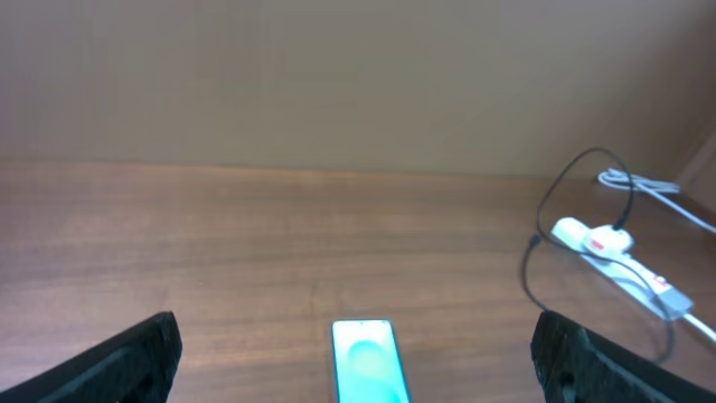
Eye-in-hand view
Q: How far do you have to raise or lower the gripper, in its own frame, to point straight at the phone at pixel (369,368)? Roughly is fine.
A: It's 10 in down in the gripper's frame.
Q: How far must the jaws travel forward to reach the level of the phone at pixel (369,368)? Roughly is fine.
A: About 7 in, forward only.
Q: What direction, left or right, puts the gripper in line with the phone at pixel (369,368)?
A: For the phone at pixel (369,368), it's right.
